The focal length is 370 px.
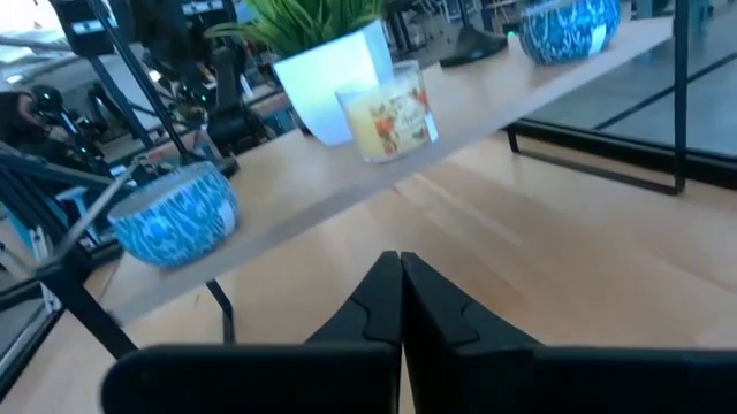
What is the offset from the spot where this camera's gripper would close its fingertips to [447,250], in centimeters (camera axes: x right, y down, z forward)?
(6.8, 2.5, 25.8)

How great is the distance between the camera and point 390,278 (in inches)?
3.38

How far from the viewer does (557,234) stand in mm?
331

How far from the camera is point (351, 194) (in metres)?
0.208

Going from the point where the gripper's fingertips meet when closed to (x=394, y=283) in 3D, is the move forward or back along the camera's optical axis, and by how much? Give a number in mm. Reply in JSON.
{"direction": "back", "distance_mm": 26}

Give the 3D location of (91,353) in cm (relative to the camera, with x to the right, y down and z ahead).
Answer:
(-32.2, 17.3, 43.4)

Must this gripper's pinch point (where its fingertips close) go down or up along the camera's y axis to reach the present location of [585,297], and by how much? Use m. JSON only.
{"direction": "down", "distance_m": 0.047}

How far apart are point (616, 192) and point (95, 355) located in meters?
0.587

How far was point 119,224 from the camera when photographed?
0.179 metres

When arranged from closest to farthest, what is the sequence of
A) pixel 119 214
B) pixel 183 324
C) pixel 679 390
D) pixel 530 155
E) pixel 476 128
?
pixel 679 390 → pixel 119 214 → pixel 476 128 → pixel 183 324 → pixel 530 155

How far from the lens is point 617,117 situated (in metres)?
2.174

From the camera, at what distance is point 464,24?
15.40 inches

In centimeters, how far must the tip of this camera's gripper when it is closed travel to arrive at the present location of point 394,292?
3.1

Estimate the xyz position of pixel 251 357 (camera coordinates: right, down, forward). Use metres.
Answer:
(-0.011, 0.014, 0.035)

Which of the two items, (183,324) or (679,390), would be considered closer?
(679,390)

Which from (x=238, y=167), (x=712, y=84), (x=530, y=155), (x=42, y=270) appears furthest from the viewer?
(x=712, y=84)

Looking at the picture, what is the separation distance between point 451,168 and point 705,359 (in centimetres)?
49.2

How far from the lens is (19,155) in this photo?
1.968 ft

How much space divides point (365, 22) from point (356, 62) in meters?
0.033

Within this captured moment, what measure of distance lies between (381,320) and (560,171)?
413 mm

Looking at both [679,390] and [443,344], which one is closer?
[679,390]

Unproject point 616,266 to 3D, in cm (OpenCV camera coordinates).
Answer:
(18.8, 4.5, 27.9)

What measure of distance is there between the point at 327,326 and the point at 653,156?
1.334 feet

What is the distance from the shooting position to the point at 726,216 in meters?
0.281

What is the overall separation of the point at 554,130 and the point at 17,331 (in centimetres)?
81.5

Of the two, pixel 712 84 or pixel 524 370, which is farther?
pixel 712 84

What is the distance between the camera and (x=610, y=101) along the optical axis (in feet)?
7.801
